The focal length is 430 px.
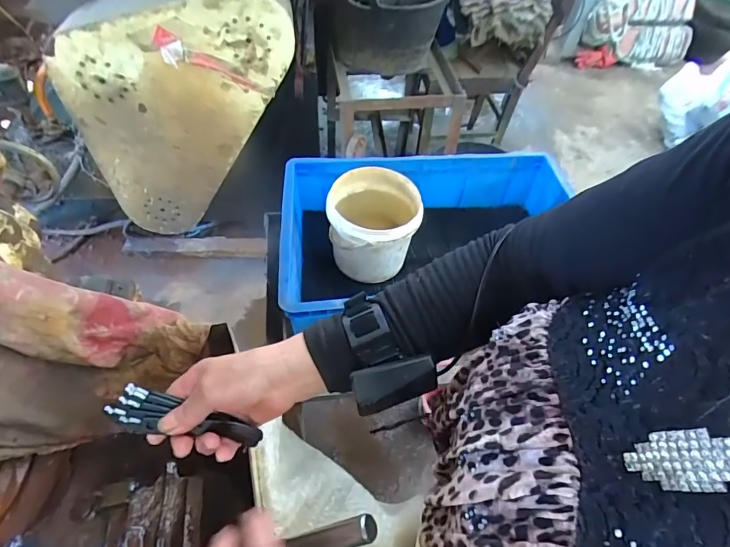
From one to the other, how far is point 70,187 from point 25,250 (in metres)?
1.305

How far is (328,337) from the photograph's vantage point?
14.22 inches

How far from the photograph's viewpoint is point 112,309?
18.23 inches

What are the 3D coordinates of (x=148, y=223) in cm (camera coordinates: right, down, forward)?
(-72.2, -16.8, 143.1)

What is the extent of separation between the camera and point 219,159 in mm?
1251

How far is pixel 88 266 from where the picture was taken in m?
1.542

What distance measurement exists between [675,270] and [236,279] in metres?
1.479

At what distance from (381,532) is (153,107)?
109.6cm

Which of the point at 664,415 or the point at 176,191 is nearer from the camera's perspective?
the point at 664,415

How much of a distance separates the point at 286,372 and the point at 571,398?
0.216 metres

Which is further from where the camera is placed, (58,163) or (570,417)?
(58,163)

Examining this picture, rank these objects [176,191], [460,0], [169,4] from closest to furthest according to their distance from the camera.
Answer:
1. [169,4]
2. [176,191]
3. [460,0]

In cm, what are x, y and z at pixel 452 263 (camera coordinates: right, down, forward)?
(7.6, -0.9, 37.0)

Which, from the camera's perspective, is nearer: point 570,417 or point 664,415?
point 664,415

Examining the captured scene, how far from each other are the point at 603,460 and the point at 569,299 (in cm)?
10.7

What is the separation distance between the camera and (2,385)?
15.78 inches

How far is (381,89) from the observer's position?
97.94 inches

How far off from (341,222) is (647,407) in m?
0.540

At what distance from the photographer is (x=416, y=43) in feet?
4.538

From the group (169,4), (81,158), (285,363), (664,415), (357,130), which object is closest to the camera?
(664,415)

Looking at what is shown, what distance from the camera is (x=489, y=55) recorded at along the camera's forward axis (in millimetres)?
1848

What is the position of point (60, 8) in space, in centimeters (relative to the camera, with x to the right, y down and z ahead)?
(-80.1, -69.8, 113.0)

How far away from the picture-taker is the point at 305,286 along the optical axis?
81.7cm
